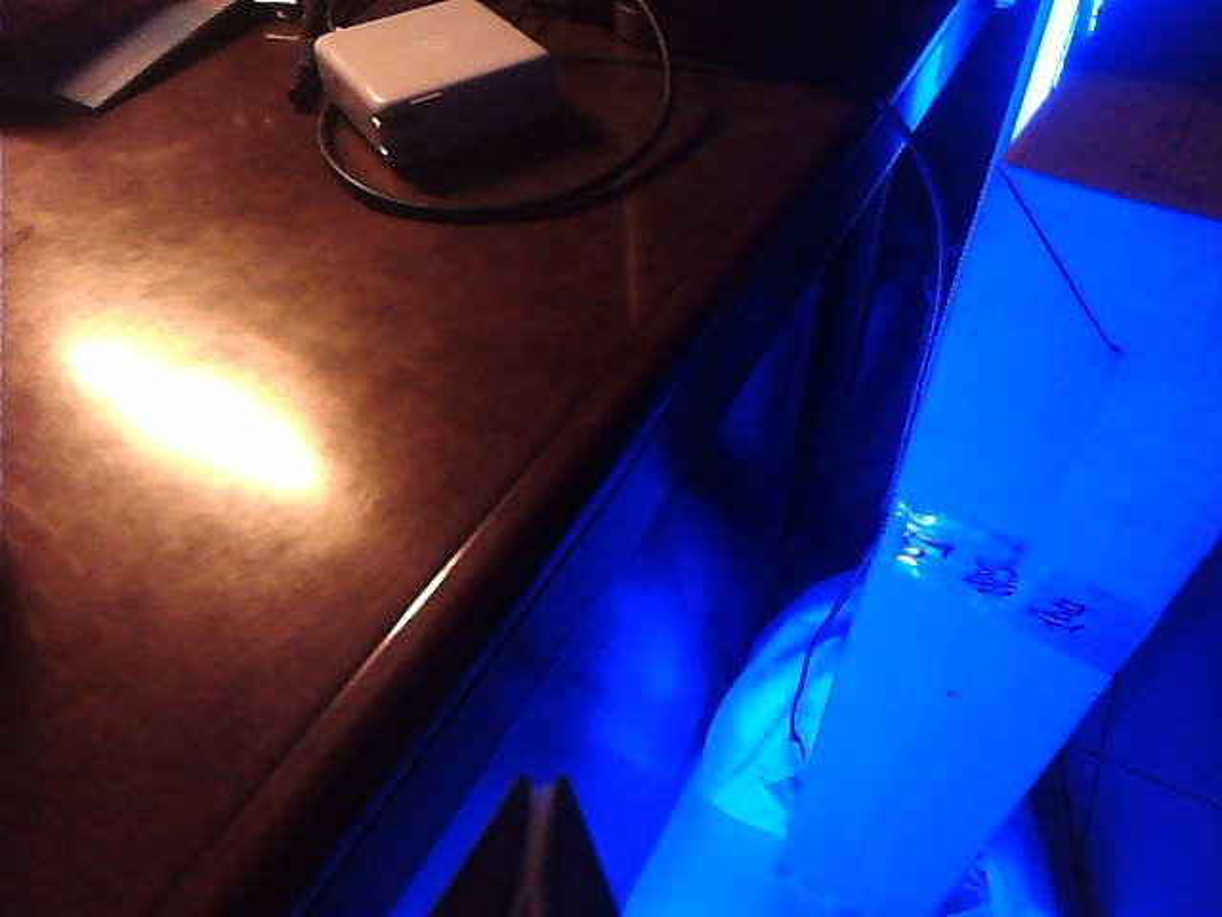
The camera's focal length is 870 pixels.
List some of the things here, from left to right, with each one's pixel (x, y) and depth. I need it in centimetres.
1. white power adapter: [430, 83]; 34.8 cm
2. white plastic bag: [749, 768]; 88.1 cm

